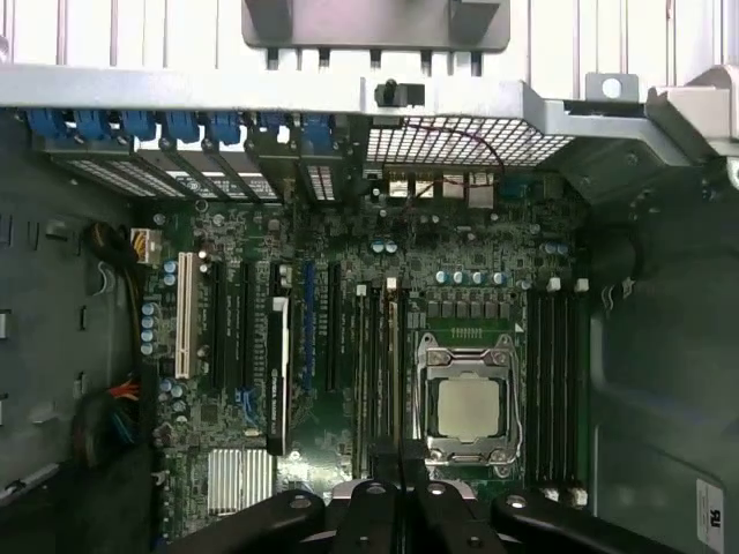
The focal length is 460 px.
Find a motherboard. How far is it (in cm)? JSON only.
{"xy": [298, 279], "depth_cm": 26.9}
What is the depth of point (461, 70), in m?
0.357
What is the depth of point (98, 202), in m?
0.276
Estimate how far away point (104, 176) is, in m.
0.257
